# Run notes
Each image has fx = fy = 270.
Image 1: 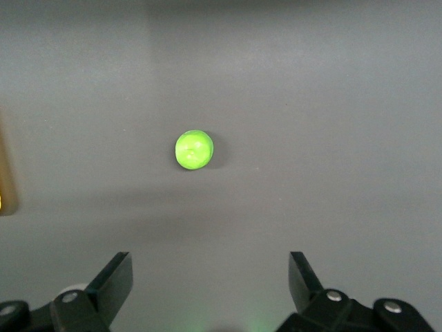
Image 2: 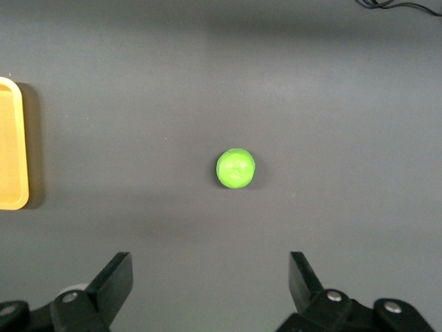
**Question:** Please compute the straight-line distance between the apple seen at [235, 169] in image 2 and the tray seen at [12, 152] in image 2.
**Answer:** around 47 centimetres

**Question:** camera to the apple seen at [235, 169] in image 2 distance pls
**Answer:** around 49 centimetres

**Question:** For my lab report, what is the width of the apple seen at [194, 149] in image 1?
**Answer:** around 7 centimetres

